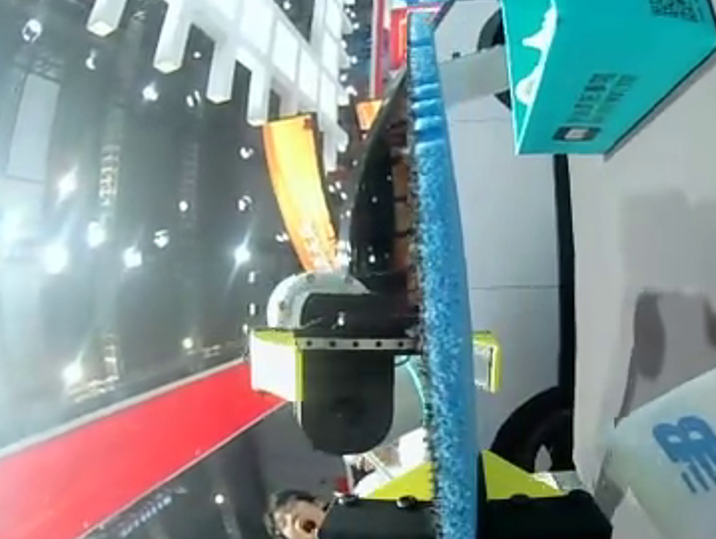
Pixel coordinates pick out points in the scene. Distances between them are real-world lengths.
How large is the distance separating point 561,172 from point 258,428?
5545 mm

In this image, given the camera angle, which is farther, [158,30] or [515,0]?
[158,30]

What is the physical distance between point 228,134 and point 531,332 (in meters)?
5.28

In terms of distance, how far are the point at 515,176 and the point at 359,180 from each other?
98.6 centimetres

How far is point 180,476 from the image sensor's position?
193.66 inches

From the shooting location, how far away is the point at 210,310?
577.1 centimetres

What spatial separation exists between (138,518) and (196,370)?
7.331 ft

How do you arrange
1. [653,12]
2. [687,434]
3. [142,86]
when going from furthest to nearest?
[142,86]
[653,12]
[687,434]

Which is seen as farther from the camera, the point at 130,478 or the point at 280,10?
the point at 280,10

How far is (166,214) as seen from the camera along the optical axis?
520.3cm

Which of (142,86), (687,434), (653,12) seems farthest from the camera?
(142,86)

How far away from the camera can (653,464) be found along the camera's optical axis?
0.07 meters

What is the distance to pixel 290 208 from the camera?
6355 millimetres

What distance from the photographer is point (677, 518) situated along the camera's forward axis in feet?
0.20

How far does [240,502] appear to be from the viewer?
5709mm

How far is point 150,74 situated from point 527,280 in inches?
208.58

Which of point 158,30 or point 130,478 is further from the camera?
point 158,30

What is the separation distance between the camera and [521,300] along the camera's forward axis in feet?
7.94

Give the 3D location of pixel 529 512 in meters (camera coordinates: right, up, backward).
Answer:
(0.032, -0.049, -0.070)

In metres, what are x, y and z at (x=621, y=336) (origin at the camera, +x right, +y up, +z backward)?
(0.369, -0.093, -0.510)

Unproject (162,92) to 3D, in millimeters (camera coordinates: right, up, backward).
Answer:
(-2770, 2355, -4966)

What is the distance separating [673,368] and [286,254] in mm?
6683

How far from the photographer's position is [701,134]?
258mm
